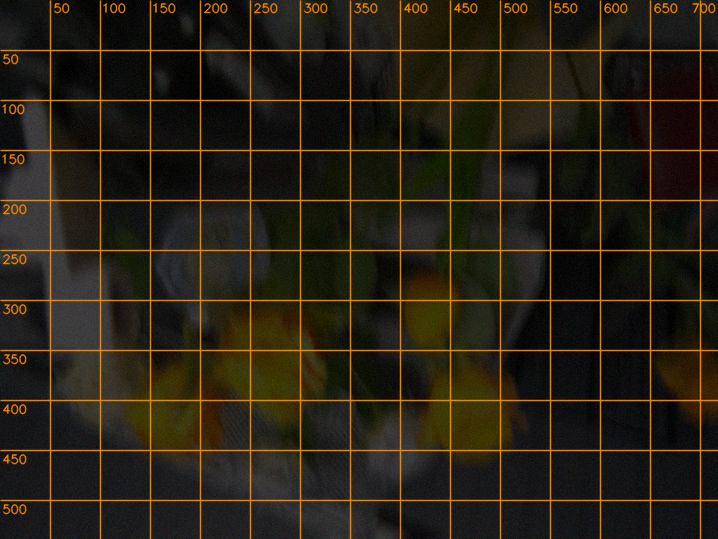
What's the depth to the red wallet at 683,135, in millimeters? 416 millimeters
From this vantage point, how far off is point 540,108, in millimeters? 299 millimeters
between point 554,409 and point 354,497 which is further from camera point 554,409
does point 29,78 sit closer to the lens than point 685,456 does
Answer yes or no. yes
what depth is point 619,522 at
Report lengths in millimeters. 504 millimeters
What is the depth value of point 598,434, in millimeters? 557 millimeters
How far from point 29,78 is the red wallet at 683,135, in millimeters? 484 millimeters
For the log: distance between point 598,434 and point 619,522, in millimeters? 90 millimeters
